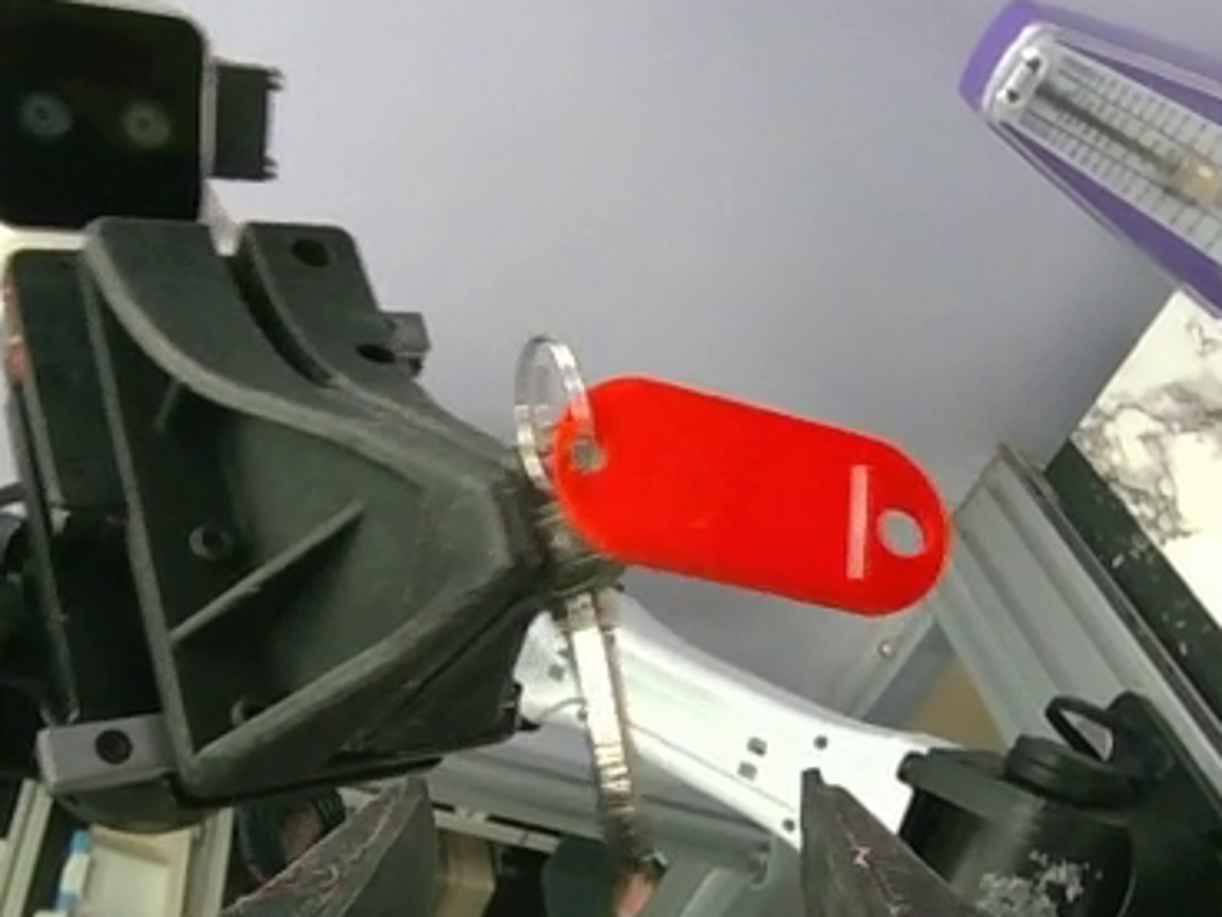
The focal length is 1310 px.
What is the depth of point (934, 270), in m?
0.658
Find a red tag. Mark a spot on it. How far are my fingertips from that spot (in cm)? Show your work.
Where the fingertips would meet: pixel (616, 814), depth ≈ 14.9 cm
Red tag: pixel (685, 483), depth ≈ 13.6 cm
Forward = object depth - fingertip depth = 13.6 - 14.9 = -1.3 cm
Right of the fingertips ≈ 0.8 cm
Down from the fingertips ≈ -3.6 cm
Straight-line distance = √(forward² + right² + down²) = √((-1.3)² + 0.8² + (-3.6)²) = 3.9 cm
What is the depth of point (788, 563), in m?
0.133
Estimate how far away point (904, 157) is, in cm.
61.7
